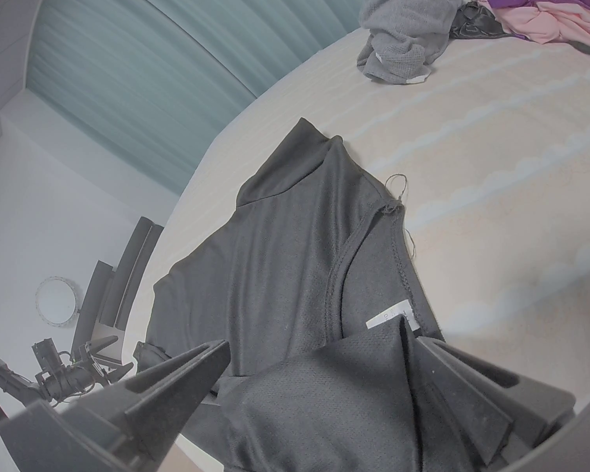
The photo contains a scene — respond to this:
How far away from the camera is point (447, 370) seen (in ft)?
0.17

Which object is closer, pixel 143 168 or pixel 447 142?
pixel 447 142

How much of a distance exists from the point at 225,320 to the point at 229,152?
0.62 metres

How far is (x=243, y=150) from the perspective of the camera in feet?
1.81

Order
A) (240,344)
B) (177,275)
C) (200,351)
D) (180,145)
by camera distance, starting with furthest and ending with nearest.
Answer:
(180,145) > (177,275) > (240,344) > (200,351)

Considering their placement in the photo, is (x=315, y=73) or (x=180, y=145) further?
(x=180, y=145)

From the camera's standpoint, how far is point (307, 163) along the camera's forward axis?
25.0cm

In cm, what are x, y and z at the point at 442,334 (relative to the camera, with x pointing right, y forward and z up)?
(8.3, 9.0, -5.6)

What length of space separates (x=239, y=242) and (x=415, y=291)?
0.23 metres

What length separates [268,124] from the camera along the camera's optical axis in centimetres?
52.8

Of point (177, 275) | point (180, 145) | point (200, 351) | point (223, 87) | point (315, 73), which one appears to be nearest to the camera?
point (200, 351)

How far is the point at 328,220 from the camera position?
0.18 metres

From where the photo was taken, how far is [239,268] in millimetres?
251

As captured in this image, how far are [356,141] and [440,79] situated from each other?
0.485 ft

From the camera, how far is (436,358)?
0.199 feet

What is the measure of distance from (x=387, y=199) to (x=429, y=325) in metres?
0.10

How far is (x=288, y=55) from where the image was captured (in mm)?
1090

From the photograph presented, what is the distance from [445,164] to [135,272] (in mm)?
2432

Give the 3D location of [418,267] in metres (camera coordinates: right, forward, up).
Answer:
(0.081, 0.118, -0.020)

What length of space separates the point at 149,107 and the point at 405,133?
2124 millimetres

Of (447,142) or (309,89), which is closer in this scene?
(447,142)

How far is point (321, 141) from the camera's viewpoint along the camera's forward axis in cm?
25.1

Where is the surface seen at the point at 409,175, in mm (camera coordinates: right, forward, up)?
(98, 154, 53)
